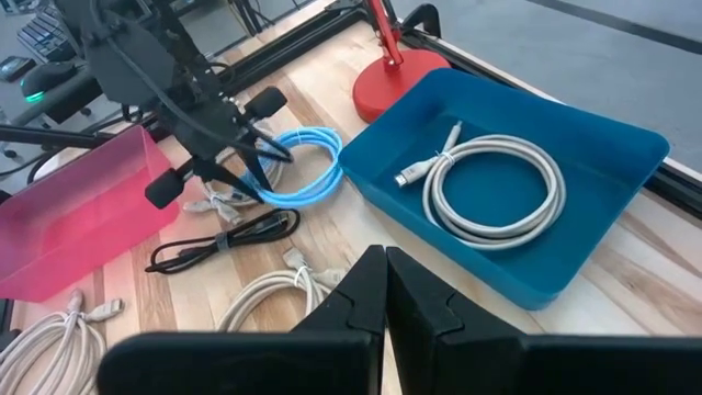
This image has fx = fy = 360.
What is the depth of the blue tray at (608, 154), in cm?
38.5
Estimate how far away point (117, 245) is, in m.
0.499
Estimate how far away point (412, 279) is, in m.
0.079
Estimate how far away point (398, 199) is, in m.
0.425
